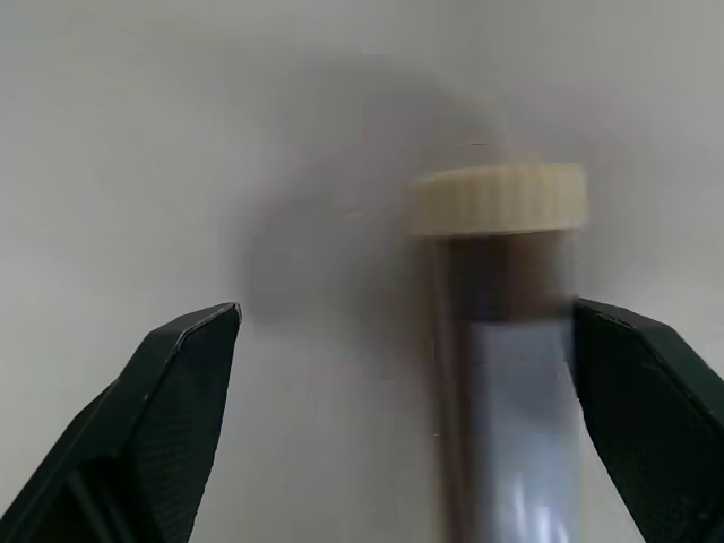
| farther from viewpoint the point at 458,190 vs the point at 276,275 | the point at 276,275 |
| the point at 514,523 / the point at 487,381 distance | 33 mm |
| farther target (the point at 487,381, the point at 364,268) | the point at 364,268 |
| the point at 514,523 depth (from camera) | 91 mm |
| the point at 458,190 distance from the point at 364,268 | 35 mm |
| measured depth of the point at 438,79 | 107 mm |
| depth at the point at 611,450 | 78 mm |
